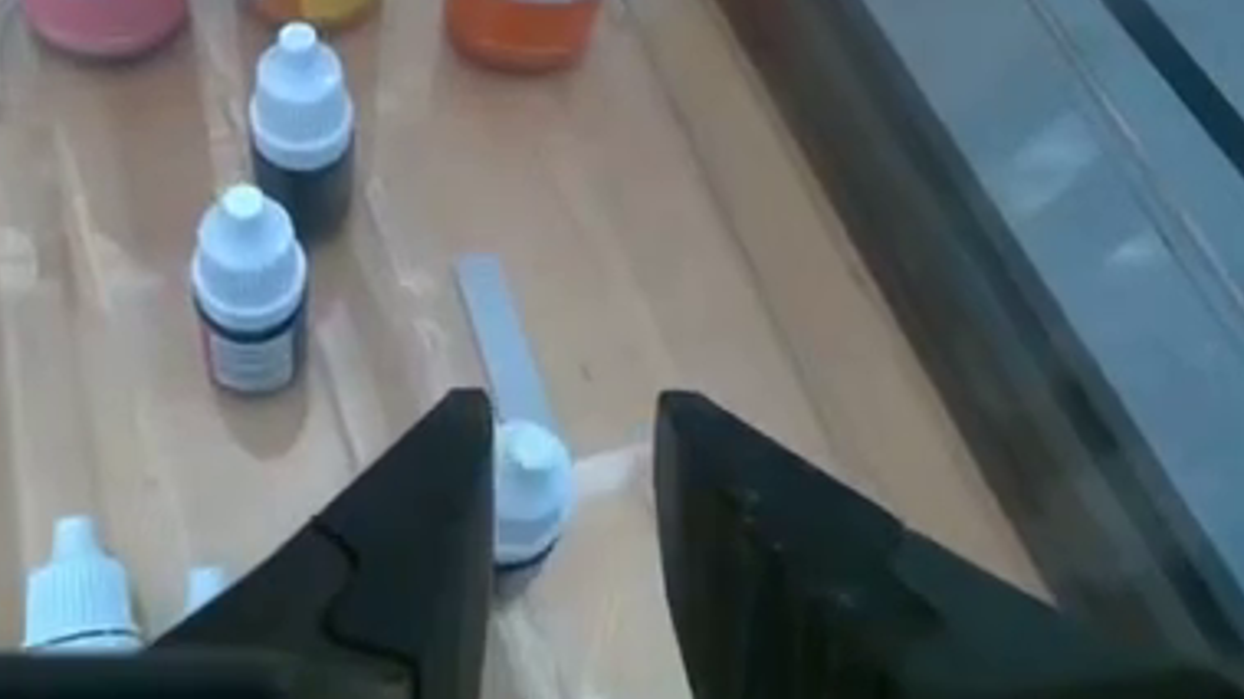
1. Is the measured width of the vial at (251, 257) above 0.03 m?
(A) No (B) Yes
A
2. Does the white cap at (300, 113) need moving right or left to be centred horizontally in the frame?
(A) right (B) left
A
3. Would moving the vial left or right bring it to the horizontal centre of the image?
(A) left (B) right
B
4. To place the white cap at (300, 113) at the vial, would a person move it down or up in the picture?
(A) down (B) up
A
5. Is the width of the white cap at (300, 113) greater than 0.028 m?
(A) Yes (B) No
B
